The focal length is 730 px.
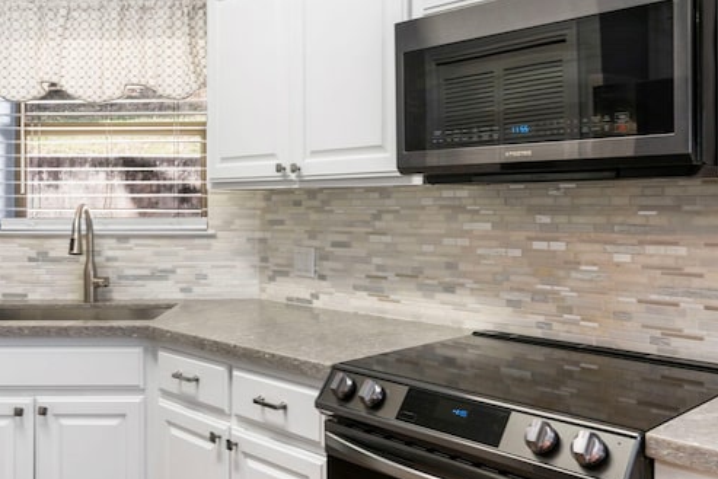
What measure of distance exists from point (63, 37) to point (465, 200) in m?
1.77

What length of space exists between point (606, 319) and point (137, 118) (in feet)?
6.61

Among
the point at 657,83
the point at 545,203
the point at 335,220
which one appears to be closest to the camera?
the point at 657,83

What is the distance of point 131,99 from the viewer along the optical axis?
2.96 m

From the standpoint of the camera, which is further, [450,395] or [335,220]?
[335,220]

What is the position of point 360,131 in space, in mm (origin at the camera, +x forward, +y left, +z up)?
(2114, -4, 314)

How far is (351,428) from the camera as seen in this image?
5.38 ft

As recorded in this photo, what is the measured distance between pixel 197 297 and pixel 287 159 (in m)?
0.91

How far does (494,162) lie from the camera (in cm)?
172

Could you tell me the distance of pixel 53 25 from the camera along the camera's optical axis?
2.87 metres

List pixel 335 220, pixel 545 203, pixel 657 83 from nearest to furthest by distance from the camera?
pixel 657 83
pixel 545 203
pixel 335 220

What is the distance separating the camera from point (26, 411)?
7.68 feet

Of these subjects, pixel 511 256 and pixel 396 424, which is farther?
pixel 511 256

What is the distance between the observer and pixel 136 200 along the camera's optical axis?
2.99m

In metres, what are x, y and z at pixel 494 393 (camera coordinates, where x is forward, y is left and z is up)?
(1.46, -0.27, -0.30)

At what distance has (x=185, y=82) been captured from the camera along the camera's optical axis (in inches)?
112

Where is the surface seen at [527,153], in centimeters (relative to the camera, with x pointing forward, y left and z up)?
(165, -38, 19)

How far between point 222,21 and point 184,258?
0.97 m

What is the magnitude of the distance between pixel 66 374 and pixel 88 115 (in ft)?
3.78

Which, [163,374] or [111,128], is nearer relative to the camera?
[163,374]

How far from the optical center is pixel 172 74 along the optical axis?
285 centimetres

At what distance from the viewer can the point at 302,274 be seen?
279 centimetres

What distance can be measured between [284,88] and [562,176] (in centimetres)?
102
